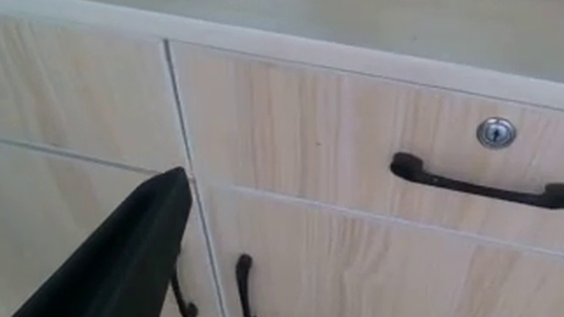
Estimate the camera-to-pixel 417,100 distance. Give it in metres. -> 0.370
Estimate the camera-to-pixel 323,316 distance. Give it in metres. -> 0.594
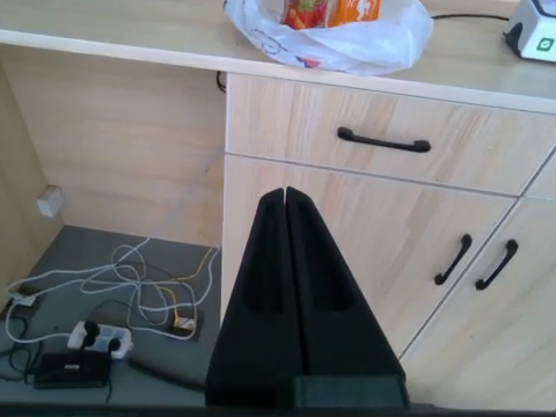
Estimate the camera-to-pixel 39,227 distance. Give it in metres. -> 1.301
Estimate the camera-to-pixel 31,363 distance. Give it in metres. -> 1.086
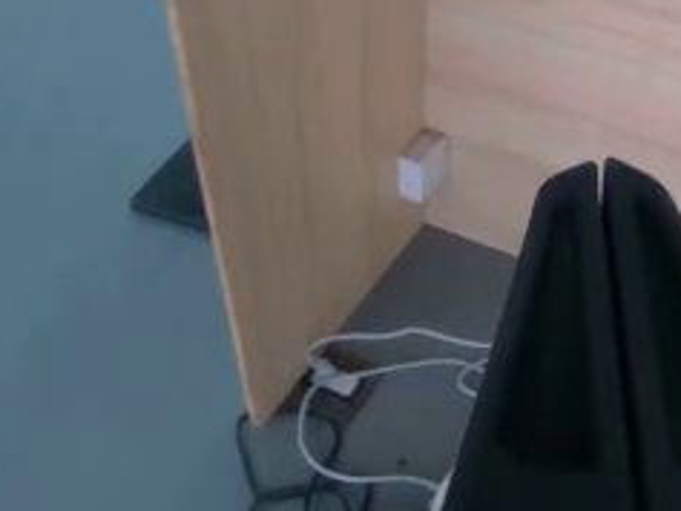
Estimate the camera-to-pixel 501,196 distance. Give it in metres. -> 1.439
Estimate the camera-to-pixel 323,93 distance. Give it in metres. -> 1.159
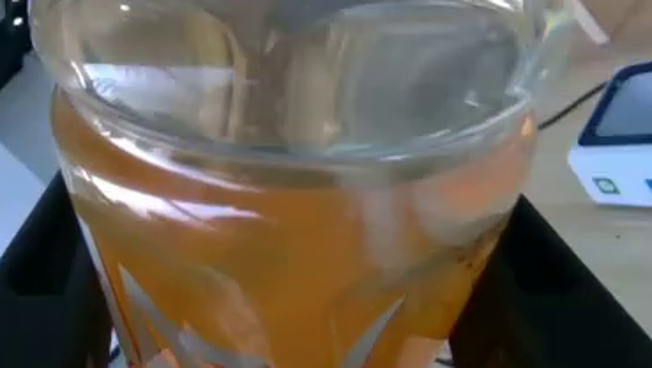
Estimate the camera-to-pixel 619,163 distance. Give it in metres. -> 0.480
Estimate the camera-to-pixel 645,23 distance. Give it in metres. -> 0.652
